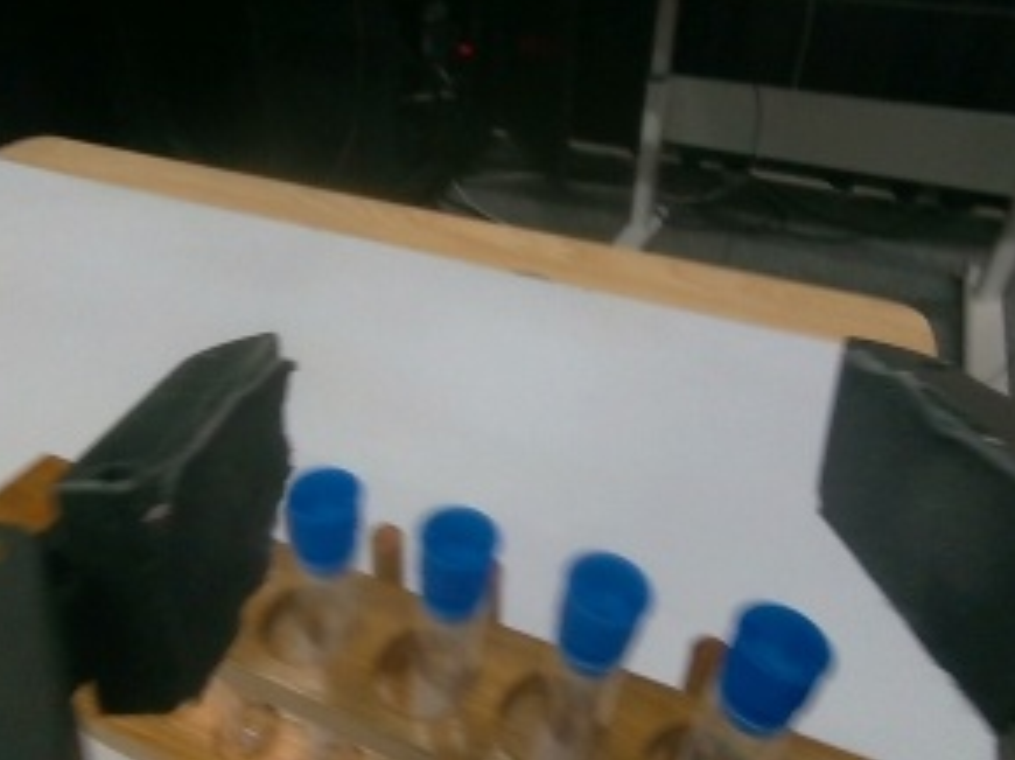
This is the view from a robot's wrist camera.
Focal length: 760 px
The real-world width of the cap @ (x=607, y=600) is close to 1.2 centimeters.
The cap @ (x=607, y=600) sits 13.5 centimeters from the camera.
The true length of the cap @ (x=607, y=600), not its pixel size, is 2.2 centimeters.
